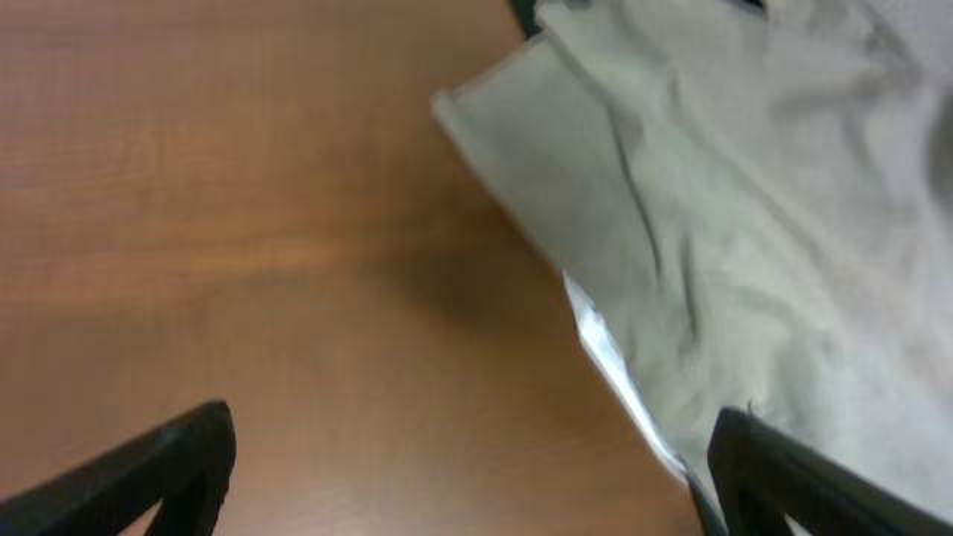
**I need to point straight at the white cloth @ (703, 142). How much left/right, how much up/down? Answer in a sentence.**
The horizontal and vertical correction to target the white cloth is 142 mm right and 17 mm up.

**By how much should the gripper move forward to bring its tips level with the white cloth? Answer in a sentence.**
The forward offset of the white cloth from the gripper's fingertips along the tool axis is 233 mm.

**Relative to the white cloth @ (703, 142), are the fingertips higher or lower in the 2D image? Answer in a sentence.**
In the 2D image, the fingertips appear lower than the white cloth @ (703, 142).

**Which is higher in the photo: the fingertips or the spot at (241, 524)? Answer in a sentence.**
The fingertips are higher in the photo.

